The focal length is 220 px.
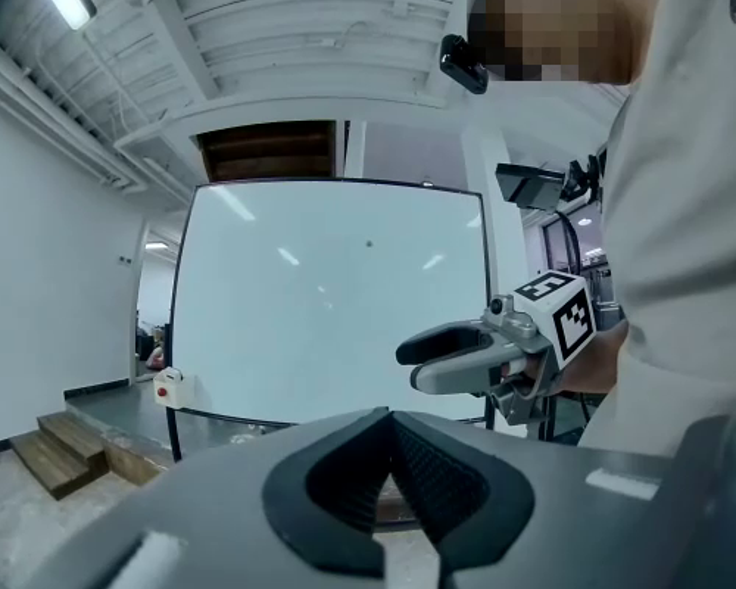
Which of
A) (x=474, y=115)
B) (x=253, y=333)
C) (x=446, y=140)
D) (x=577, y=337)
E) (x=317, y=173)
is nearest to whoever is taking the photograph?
(x=577, y=337)

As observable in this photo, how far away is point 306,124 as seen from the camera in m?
1.67

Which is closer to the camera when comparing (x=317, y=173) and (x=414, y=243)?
(x=414, y=243)

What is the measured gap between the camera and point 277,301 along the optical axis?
2.394ft

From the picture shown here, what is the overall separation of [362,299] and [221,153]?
84.82 inches

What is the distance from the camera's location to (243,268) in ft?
2.44

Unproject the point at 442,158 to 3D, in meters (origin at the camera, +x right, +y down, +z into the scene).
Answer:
(1.310, -2.515, 3.590)

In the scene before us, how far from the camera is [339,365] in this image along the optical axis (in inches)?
27.63

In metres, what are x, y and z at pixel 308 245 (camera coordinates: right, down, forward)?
(-0.209, -0.173, 0.764)

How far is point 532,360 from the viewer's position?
169 mm

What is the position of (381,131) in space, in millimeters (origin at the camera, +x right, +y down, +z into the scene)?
(188, -2751, 3302)

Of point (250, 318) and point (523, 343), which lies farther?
point (250, 318)

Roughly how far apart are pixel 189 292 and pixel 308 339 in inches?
19.68

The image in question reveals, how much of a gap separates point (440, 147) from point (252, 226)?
3.90m

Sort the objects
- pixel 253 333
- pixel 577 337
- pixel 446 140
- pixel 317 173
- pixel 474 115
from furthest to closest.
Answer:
pixel 446 140 → pixel 317 173 → pixel 474 115 → pixel 253 333 → pixel 577 337

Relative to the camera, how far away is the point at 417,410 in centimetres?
68.3

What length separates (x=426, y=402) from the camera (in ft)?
2.26

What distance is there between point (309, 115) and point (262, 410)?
1879 millimetres

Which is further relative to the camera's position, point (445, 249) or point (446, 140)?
point (446, 140)

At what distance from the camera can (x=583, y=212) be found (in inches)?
134.85

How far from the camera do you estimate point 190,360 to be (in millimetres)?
686

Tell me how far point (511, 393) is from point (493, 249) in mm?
1151

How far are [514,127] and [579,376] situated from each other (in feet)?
6.55
